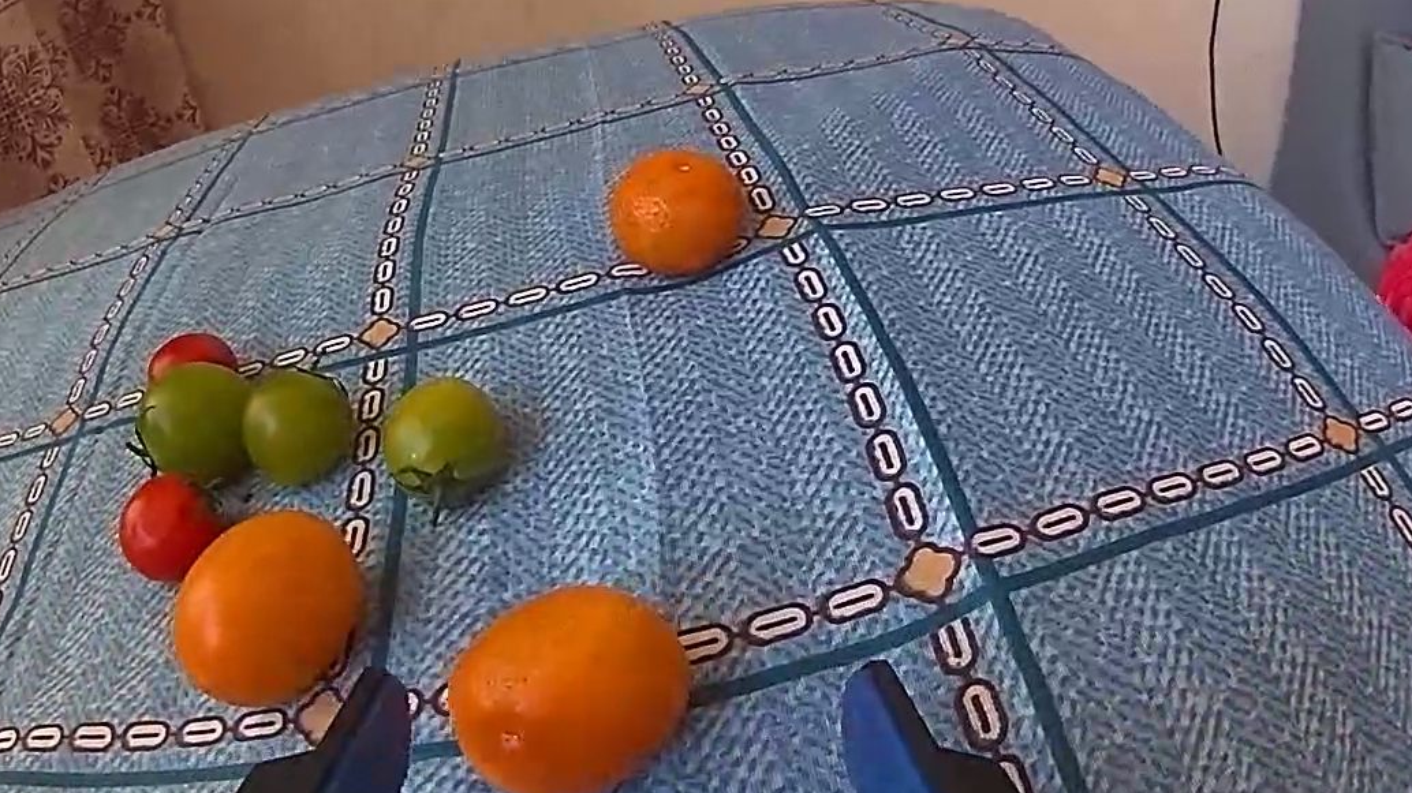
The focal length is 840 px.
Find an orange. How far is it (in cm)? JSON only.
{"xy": [568, 692], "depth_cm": 12.8}
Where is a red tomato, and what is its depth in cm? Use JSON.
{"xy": [167, 519], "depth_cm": 18.3}
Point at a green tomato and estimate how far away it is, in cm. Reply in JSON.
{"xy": [295, 408], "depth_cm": 19.9}
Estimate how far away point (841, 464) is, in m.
0.18
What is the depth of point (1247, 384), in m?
0.17
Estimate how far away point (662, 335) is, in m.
0.22
